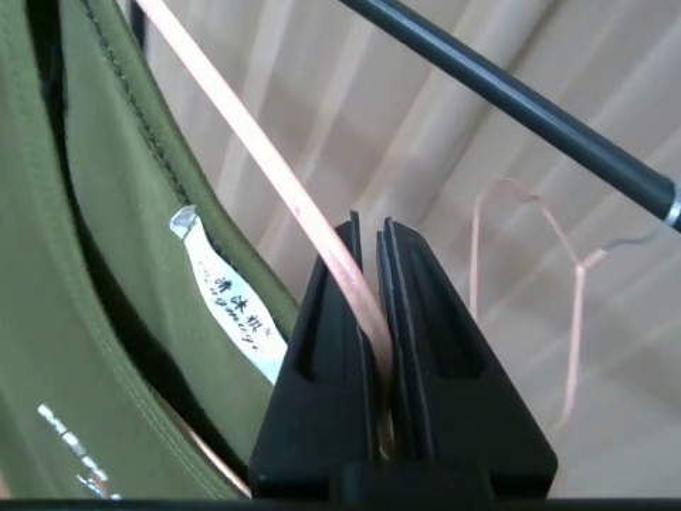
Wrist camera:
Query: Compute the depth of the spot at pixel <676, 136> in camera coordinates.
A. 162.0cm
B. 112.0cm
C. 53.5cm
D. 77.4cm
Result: C
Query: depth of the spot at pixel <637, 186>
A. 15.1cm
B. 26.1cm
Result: B
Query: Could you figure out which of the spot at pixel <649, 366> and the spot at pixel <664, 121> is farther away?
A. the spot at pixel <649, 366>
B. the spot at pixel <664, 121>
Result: A
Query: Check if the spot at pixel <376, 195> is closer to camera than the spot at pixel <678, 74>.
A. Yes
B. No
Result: B
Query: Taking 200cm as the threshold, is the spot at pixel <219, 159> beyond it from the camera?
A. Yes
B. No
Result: B
